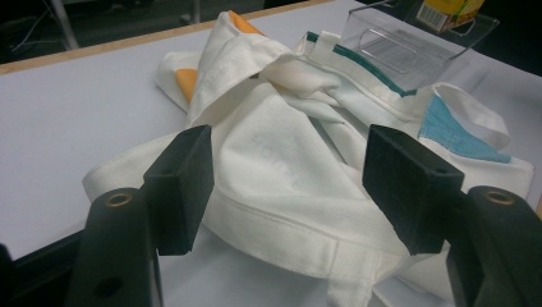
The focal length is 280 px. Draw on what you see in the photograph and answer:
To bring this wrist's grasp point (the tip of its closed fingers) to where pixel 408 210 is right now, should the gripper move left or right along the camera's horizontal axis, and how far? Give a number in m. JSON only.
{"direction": "right", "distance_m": 0.036}

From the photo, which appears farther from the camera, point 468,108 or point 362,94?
point 362,94

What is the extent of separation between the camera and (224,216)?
181 mm

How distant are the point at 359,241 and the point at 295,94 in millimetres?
190

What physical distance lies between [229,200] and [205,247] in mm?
61

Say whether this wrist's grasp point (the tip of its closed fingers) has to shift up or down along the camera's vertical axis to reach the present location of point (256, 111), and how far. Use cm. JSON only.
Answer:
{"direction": "up", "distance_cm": 2.8}

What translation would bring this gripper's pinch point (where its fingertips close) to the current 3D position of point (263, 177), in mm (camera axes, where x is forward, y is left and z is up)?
(92, 10, -21)

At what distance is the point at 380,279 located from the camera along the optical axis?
0.146m

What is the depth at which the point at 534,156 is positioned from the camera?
1.197 ft

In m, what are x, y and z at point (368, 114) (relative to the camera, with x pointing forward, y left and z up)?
(0.327, -0.115, 0.046)

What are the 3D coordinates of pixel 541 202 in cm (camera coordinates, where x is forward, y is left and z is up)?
(30.6, -30.0, -5.4)

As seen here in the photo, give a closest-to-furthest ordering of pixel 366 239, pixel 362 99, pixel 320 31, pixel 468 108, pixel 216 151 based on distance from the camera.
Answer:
pixel 366 239 < pixel 216 151 < pixel 468 108 < pixel 362 99 < pixel 320 31

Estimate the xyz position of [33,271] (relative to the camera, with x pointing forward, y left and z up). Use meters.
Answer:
(0.062, 0.054, -0.027)

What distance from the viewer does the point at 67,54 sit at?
38.1 cm

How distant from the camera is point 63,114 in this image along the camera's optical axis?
0.955 ft

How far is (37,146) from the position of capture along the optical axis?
0.258 metres

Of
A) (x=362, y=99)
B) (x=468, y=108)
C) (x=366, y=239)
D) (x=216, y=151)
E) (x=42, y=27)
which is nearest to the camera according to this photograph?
(x=366, y=239)

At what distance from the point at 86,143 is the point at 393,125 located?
12.67 inches

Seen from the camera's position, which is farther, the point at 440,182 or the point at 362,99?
the point at 362,99

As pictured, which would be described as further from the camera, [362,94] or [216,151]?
[362,94]

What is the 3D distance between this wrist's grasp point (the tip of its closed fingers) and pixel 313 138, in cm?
10.4

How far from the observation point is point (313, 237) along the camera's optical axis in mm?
171

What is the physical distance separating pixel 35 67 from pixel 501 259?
0.480 metres

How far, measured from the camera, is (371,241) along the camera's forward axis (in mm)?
171

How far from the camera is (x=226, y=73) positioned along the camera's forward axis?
8.46 inches

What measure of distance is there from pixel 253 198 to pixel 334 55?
221 mm

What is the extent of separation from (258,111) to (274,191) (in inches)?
2.58
